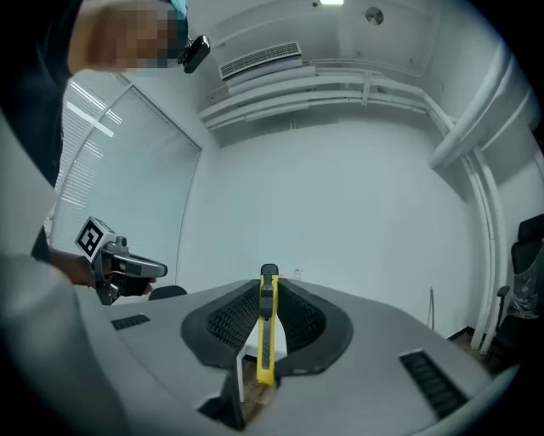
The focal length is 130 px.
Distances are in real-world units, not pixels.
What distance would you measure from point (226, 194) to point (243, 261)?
794 millimetres

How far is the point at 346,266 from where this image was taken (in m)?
0.935

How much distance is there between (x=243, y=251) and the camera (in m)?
1.222

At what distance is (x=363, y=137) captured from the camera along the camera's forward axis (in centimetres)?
118.6

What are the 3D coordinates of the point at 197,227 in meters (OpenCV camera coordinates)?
(-0.863, 0.145, 1.356)

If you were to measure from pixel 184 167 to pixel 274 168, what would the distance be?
3.307 feet

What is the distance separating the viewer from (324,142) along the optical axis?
4.280 feet

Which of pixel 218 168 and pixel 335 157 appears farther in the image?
pixel 218 168

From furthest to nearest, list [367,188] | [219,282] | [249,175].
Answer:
[249,175] → [219,282] → [367,188]

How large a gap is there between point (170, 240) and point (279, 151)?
4.980 ft

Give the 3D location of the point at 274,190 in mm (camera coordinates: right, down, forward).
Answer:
(26, -257, 1306)

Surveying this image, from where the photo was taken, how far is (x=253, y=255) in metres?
1.183

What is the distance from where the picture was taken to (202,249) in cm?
136.4

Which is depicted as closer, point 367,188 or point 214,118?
point 367,188

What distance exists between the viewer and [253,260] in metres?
1.170

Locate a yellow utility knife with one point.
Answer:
[267, 328]

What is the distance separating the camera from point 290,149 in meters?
1.401

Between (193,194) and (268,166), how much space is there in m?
0.915
